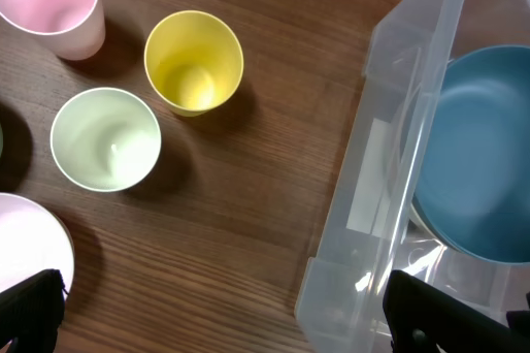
**Question:** If things can only be pushed leftward in the camera's view, which of the yellow cup at (195, 59) or the pink cup at (53, 8) should be pushed to widen the gap between them?
**Answer:** The pink cup.

**Question:** In the horizontal range covered by the pink cup at (53, 8) and the yellow cup at (195, 59), is the yellow cup at (195, 59) at the left or right end?
**Answer:** Right.

